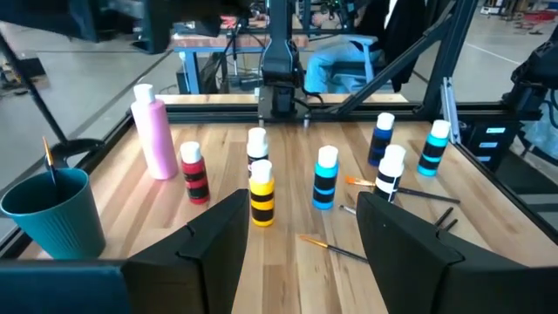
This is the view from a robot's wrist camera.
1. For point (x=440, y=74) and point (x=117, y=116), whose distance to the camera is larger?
point (x=117, y=116)
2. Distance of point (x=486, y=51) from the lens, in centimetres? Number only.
440
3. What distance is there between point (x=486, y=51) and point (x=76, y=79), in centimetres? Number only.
595
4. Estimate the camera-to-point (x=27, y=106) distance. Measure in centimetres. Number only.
290
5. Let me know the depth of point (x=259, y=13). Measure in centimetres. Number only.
185
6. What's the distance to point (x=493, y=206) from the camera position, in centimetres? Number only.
45
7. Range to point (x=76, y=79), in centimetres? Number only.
356
